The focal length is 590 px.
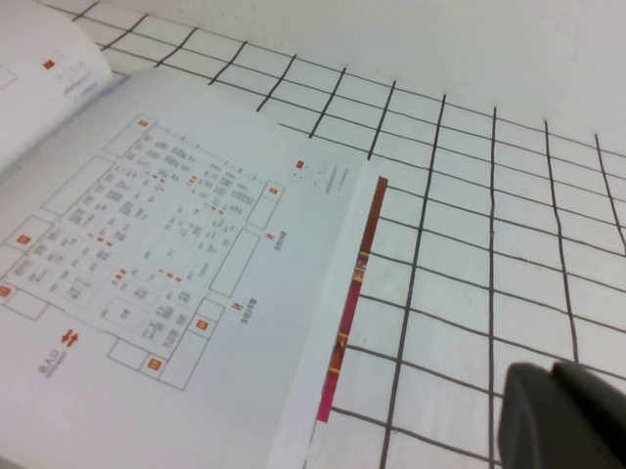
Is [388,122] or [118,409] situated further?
[388,122]

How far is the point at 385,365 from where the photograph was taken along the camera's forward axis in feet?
1.000

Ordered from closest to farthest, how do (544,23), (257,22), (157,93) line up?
(157,93)
(544,23)
(257,22)

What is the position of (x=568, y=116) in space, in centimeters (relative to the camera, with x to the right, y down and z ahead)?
(23.7, -12.1, 55.1)

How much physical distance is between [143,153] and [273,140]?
94 mm

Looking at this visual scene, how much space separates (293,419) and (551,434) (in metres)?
0.187

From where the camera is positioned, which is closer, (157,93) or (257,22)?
(157,93)

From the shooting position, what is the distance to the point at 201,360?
0.899ft

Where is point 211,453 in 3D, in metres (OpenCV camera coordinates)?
(-0.040, 0.084, 0.243)

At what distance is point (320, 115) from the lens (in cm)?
49.4

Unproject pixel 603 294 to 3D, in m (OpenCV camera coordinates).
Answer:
(0.187, 0.030, 0.383)

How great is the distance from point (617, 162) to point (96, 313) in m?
0.458

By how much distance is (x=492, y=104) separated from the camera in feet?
1.838

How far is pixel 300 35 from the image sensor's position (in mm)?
559

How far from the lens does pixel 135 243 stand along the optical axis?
32.1cm

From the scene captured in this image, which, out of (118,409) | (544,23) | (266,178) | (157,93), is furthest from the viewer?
(544,23)

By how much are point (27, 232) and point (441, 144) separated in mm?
324

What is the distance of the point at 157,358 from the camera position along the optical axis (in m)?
0.271

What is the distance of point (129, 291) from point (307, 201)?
132mm

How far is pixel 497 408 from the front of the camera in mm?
298

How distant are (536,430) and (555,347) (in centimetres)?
26.9

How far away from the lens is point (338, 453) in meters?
0.263

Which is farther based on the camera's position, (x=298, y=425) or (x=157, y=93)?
(x=157, y=93)
